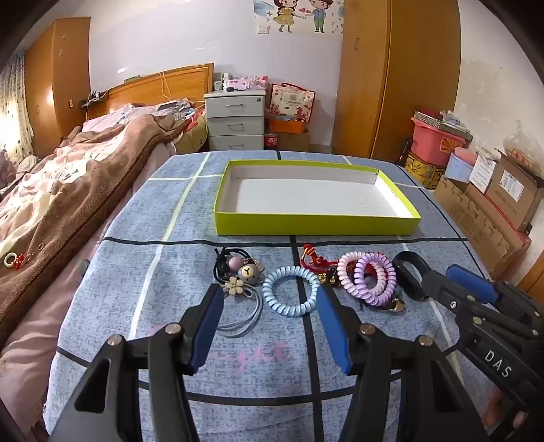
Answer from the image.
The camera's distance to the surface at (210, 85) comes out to 1.323 m.
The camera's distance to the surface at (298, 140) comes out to 1.560 m.
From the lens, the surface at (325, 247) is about 0.236 m away.
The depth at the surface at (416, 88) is 0.703 m.
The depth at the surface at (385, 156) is 1.014 m.
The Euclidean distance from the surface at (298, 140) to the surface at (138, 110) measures 1.338 m.
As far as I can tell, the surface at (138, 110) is 1.200 m from the camera.
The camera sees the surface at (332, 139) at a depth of 1.707 m.
